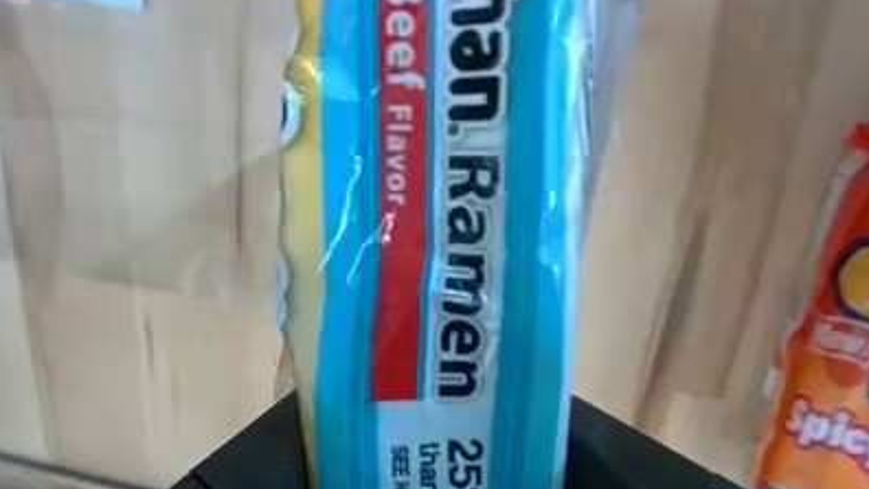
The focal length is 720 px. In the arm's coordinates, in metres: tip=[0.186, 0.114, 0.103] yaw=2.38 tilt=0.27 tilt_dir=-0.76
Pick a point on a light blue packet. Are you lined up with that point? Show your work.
Light blue packet: pixel (435, 286)
Where the gripper would land: (444, 423)
Gap right in the picture ≈ 0.002 m
Gap up in the picture ≈ 0.031 m
Picture right, in the arm's axes = (cos(yaw), sin(yaw)) = (cos(2.38), sin(2.38)) = (-0.724, 0.690)
Picture up, in the arm's axes = (-sin(yaw), cos(yaw)) = (-0.690, -0.724)
Move = gap right × picture right + gap up × picture up = 0.002 × (-0.724, 0.690) + 0.031 × (-0.690, -0.724) = (-0.023, -0.021) m
Goal = tip + move = (0.186, 0.114) + (-0.023, -0.021) = (0.163, 0.093) m
Distance to move = √((-0.023)² + (-0.021)²) = 0.031 m
Lined up (within 0.02 m)? 0.031 ≥ 0.02, so no
